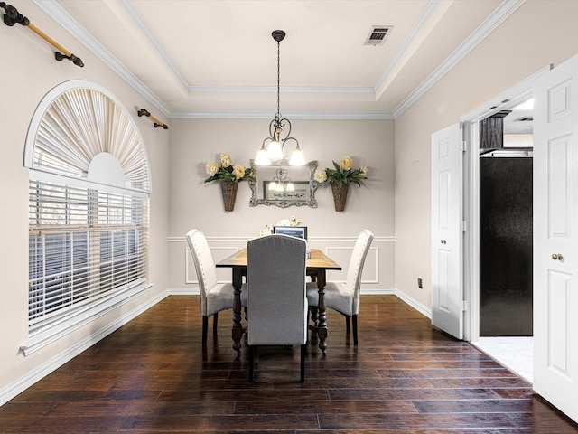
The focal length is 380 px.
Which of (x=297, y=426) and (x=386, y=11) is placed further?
(x=386, y=11)

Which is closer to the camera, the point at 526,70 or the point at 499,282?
the point at 526,70

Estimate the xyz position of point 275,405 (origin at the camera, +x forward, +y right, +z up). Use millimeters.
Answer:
(2211, -82, -1101)

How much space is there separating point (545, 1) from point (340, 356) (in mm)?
2757

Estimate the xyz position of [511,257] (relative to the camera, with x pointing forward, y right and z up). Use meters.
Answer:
(3.45, 2.03, -0.37)

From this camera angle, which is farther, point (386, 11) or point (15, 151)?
point (386, 11)

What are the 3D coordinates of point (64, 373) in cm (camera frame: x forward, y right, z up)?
(266, -158, -110)

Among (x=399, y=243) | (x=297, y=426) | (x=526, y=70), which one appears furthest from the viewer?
(x=399, y=243)

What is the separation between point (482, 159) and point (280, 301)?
2.31m

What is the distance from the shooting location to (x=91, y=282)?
3.32 meters

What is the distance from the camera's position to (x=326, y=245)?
541 centimetres

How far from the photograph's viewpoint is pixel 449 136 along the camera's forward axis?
138 inches

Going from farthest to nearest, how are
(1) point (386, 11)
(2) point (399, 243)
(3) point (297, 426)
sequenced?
(2) point (399, 243), (1) point (386, 11), (3) point (297, 426)

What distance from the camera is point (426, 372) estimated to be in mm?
2686

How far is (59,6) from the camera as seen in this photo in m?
2.69

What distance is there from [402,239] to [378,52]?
2430mm

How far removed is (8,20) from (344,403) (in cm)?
298

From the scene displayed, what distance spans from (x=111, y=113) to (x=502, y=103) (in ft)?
11.2

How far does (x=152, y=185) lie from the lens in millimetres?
4734

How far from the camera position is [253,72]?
14.2 feet

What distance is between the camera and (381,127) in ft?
17.9

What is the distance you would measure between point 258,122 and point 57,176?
10.1ft

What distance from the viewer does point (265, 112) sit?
5316 millimetres
